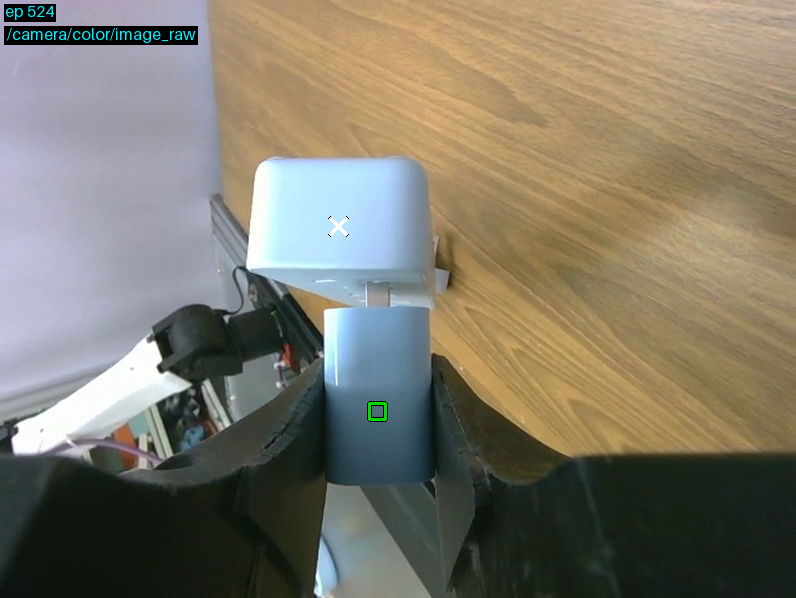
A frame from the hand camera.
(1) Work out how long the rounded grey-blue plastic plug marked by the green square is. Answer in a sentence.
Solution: The actual length of the rounded grey-blue plastic plug marked by the green square is close to 4.2 centimetres.
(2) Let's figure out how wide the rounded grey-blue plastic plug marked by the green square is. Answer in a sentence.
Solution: A grasp on the rounded grey-blue plastic plug marked by the green square requires a jaw opening of about 2.5 centimetres.
